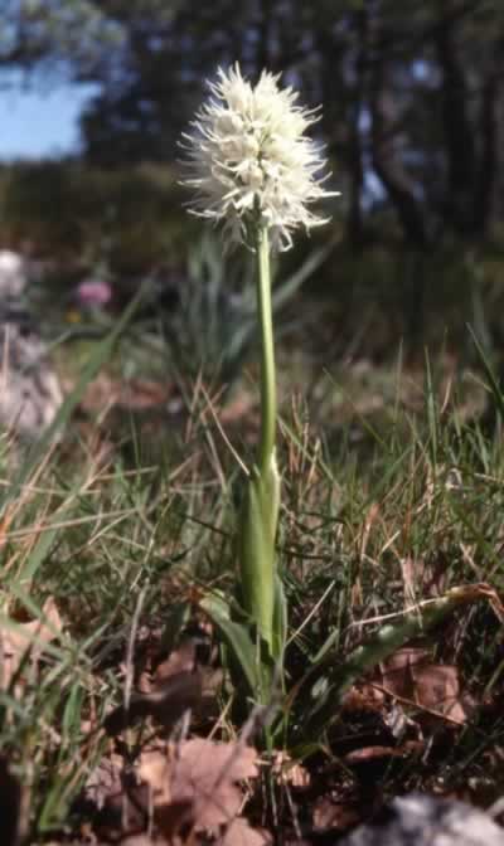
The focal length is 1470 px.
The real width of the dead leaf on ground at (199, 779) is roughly 37 mm.
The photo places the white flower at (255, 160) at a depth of 525 mm.
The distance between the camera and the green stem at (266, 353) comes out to 529 mm.
